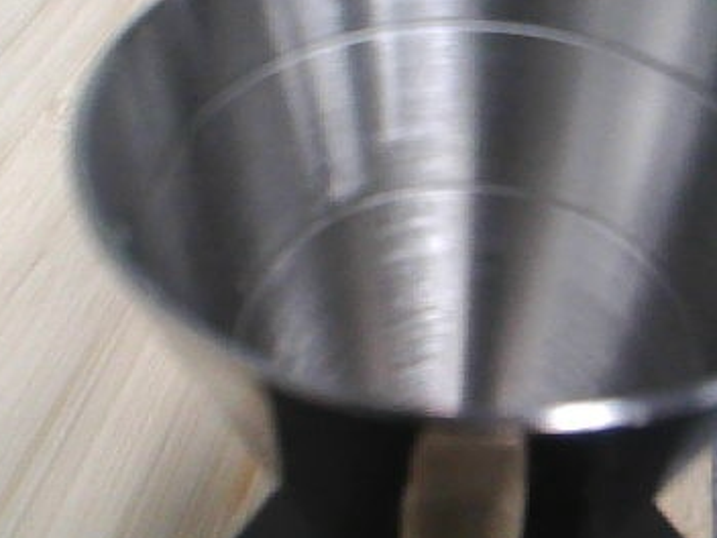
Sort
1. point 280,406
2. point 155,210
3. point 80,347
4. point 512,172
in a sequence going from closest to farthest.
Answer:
1. point 280,406
2. point 155,210
3. point 512,172
4. point 80,347

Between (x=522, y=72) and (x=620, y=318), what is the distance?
2.9cm

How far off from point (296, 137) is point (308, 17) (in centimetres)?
1.2

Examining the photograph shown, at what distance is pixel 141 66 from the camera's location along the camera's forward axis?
75 mm

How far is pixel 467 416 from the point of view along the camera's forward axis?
0.174 feet

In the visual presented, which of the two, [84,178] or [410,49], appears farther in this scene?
[410,49]

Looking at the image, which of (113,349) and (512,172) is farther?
(113,349)

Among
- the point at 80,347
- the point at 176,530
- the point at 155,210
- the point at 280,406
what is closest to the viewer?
the point at 280,406

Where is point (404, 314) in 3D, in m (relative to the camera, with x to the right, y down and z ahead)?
(0.005, 0.005, 0.116)

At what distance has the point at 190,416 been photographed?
0.627 ft

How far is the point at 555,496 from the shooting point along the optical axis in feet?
0.207

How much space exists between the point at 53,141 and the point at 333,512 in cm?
18.3

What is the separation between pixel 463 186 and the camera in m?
0.107

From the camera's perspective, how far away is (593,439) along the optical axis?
5.4cm

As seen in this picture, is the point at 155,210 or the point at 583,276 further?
the point at 583,276

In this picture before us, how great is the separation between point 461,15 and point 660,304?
0.035m

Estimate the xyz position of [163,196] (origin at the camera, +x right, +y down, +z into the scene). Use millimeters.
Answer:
(-15, -6, 79)

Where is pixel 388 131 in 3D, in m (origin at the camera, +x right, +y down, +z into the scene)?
(0.003, -0.014, 0.101)

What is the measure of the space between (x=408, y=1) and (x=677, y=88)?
0.026 metres

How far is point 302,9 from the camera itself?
0.089 m

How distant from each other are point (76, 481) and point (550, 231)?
10.8 cm

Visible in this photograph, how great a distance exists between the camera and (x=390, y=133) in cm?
10.1

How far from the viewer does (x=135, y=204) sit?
0.073 metres
